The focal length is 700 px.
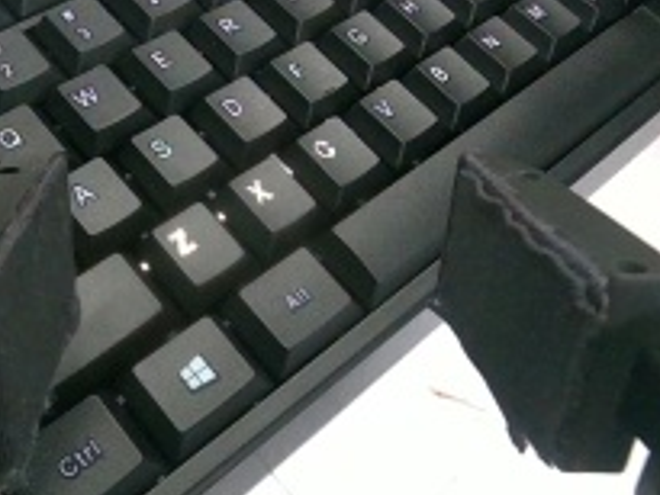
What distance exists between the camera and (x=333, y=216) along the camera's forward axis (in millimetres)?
145

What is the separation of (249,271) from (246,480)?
3.9cm

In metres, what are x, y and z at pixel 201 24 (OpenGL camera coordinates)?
(-0.029, 0.050, -0.156)

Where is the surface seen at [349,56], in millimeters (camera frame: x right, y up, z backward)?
(4, 44, -163)

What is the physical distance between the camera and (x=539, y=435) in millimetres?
88

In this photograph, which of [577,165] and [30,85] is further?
[577,165]

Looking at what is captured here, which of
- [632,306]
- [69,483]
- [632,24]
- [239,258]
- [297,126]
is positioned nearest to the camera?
[632,306]

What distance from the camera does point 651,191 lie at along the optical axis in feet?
0.632

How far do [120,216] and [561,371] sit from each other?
79 millimetres

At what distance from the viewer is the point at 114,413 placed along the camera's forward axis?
110 mm

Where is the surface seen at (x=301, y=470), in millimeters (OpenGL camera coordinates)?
(-6, -42, -131)

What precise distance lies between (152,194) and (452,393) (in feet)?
0.239

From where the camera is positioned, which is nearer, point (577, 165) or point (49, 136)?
point (49, 136)

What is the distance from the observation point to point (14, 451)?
0.246 feet

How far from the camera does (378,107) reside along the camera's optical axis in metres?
0.156

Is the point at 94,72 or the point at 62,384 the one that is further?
the point at 94,72

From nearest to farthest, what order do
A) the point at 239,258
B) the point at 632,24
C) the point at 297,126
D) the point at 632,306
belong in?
the point at 632,306 < the point at 239,258 < the point at 297,126 < the point at 632,24

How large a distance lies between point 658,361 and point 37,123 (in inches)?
4.37

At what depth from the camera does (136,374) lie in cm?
11.3

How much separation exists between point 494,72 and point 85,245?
10.5 cm

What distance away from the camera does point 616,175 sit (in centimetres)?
19.3

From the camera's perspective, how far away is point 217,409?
115mm

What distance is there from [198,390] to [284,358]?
1.7 centimetres
